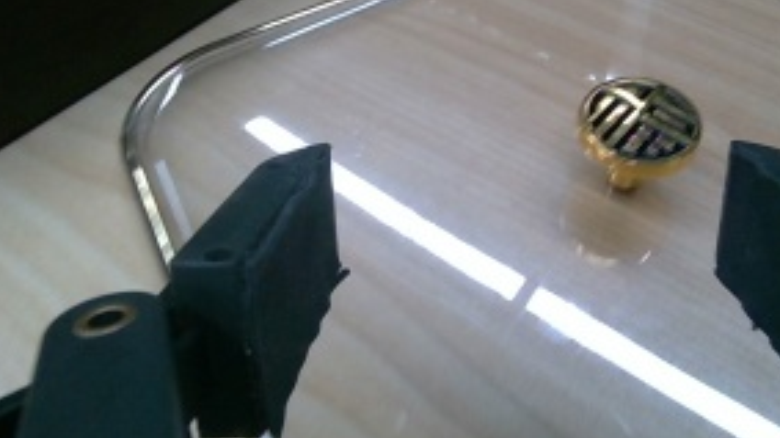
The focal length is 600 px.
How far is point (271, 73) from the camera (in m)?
0.216
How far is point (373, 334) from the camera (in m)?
0.153
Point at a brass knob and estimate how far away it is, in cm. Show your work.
Pixel: (640, 130)
Endpoints: (583, 148), (694, 108)
Apparent span = √((694 - 583)² + (148 - 108)²) = 118 px
Actual span ≈ 3.3 cm
Distance from the camera = focal length · actual span / apparent span = 600 · 3.3 / 118 = 16.8 cm
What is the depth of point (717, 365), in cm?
14.6
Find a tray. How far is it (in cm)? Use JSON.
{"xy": [538, 340], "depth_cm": 15.1}
